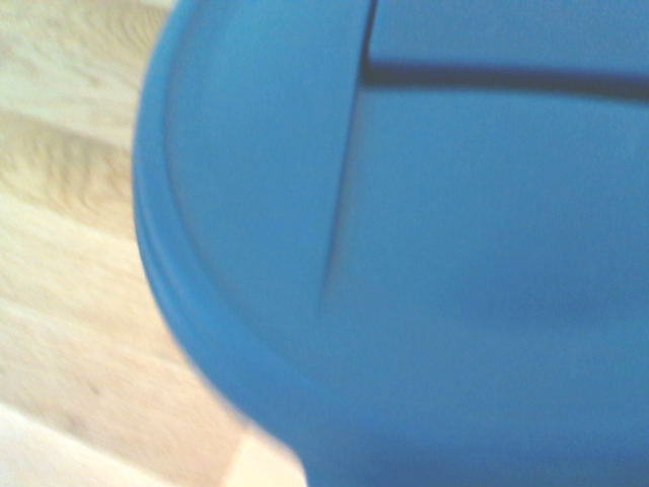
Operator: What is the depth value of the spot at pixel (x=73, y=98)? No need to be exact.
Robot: 354 millimetres.
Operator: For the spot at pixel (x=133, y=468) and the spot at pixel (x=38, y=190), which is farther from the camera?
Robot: The spot at pixel (x=38, y=190).
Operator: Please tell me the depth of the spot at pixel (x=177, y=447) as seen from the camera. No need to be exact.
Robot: 272 millimetres.
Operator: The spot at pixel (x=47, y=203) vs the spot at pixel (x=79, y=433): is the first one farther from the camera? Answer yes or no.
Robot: Yes.
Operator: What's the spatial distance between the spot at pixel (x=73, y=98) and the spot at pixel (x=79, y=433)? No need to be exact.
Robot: 187 millimetres.
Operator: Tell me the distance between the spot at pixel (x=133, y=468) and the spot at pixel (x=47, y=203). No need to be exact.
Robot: 147 millimetres.
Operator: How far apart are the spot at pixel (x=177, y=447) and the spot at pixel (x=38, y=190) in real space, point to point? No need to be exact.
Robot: 160 millimetres.
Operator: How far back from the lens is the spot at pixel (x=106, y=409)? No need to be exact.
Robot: 283 millimetres.
